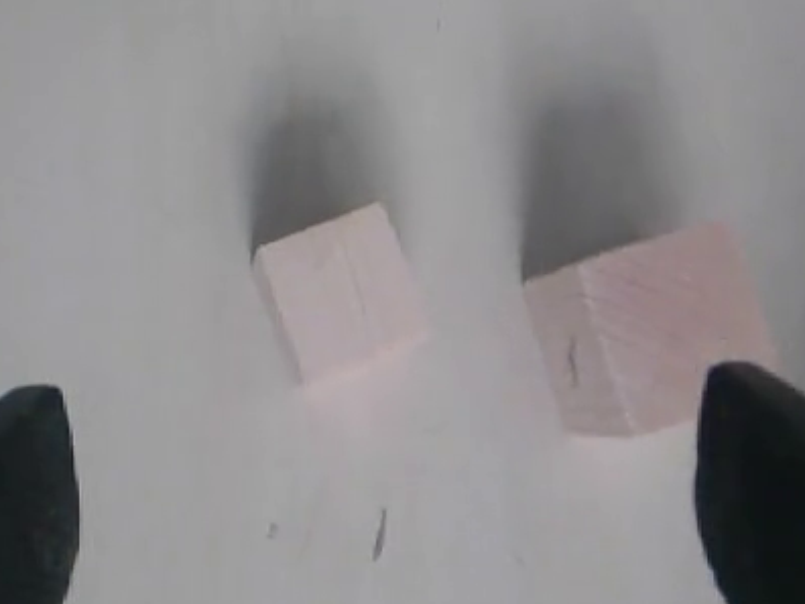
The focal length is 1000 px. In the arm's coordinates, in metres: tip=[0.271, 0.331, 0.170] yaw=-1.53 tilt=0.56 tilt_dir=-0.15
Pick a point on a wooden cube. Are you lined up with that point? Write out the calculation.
Wooden cube: at (637, 320)
Spot straight below the gripper: (286, 397)
Gap right in the picture ~ 0.094 m
Gap up in the picture ~ 0.024 m
Picture right, in the arm's axes = (cos(yaw), sin(yaw)) = (cos(-1.53), sin(-1.53)) = (0.041, -0.999)
Picture up, in the arm's axes = (-sin(yaw), cos(yaw)) = (0.999, 0.041)
Move = gap right * picture right + gap up * picture up = 0.094 * (0.041, -0.999) + 0.024 * (0.999, 0.041) = (0.028, -0.093) m
Goal = tip + move = (0.271, 0.331) + (0.028, -0.093) = (0.299, 0.238) m
Distance to move = sqrt(0.028**2 + (-0.093)**2) = 0.097 m
Lined up (within 0.02 m)? 0.097 >= 0.02, so no
